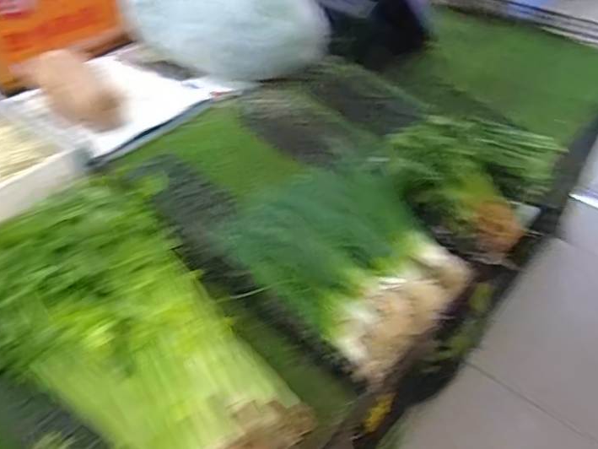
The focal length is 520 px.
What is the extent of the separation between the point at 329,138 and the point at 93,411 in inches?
30.29

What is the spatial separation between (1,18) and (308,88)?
68.50 inches

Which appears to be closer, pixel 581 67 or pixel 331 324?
pixel 331 324

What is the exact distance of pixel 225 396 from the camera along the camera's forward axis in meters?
0.818

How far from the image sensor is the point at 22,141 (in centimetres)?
120.7

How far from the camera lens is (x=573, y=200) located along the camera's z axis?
6.908 feet

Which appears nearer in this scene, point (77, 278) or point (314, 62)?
point (77, 278)

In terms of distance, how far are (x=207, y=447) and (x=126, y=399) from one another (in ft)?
0.520

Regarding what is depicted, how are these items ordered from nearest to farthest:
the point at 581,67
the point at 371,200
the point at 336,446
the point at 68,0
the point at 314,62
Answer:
the point at 336,446
the point at 371,200
the point at 314,62
the point at 581,67
the point at 68,0

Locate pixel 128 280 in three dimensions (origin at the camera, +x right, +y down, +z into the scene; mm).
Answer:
(-307, 101, 924)

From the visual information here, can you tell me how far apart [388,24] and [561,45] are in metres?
0.669

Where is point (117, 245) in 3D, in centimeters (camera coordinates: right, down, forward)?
(-33.5, 3.8, 94.8)

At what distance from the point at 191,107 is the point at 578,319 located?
1.732m

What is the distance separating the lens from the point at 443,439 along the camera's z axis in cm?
165.5

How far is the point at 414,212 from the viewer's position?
1084 millimetres

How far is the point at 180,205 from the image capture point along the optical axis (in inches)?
41.63

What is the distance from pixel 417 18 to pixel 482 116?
32.3cm

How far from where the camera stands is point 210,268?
3.303 ft

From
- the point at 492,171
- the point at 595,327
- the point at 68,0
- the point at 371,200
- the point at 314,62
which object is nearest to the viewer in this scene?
the point at 371,200

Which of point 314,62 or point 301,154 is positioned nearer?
point 301,154

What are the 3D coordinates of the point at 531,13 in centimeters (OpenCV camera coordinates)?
(75.1, -68.0, 173.0)

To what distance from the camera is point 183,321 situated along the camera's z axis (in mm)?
906

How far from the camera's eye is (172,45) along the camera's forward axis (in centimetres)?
150.9
